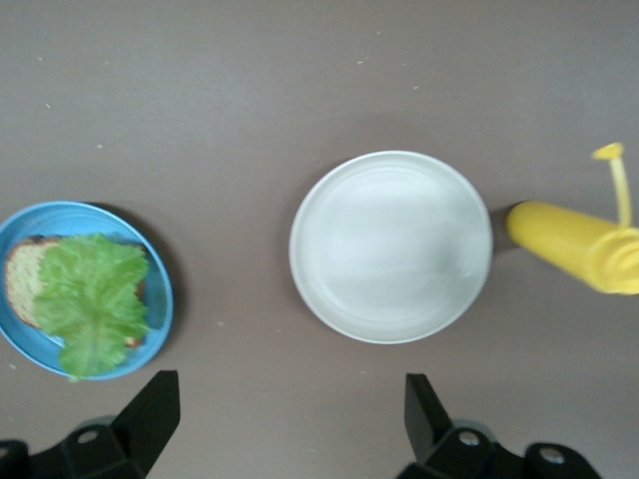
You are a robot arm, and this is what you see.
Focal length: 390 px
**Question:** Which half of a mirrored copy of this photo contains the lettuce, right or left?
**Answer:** Right

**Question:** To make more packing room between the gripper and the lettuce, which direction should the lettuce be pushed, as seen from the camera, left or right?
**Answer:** Left

